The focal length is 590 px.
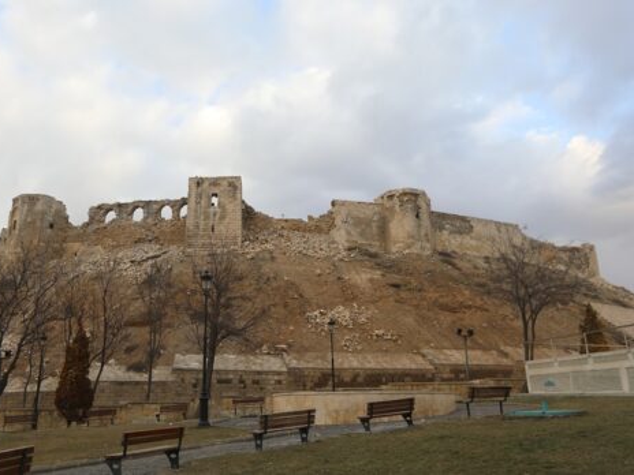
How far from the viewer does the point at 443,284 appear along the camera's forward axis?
46561 mm

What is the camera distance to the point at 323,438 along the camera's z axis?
10.6m

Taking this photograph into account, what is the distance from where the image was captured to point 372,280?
45045 mm

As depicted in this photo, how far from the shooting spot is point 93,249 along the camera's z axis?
2028 inches

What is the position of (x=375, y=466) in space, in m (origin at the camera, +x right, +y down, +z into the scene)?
(0.68, 2.73, 7.14)

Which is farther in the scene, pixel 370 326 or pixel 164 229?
pixel 164 229

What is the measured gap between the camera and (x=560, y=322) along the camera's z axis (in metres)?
42.9

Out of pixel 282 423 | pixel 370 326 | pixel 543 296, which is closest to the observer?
pixel 282 423

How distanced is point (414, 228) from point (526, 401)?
3791cm

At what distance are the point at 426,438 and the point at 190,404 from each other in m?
15.0

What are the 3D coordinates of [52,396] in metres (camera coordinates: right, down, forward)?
(-12.99, 7.86, 27.66)

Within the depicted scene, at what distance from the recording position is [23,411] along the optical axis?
20.9m

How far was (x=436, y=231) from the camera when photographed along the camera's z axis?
59.7 meters

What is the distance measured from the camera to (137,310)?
3734cm

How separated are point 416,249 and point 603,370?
37084mm

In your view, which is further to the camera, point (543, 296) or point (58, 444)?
point (543, 296)

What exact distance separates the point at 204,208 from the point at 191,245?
11.0 ft

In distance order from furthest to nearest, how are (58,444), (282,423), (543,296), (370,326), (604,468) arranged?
1. (370,326)
2. (543,296)
3. (58,444)
4. (282,423)
5. (604,468)

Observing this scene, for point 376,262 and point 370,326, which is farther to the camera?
point 376,262

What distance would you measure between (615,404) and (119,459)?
10162mm

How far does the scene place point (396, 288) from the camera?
4427 cm

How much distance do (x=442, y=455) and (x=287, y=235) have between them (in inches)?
1782

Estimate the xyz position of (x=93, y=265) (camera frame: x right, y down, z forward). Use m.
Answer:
(-18.87, 2.39, 47.93)
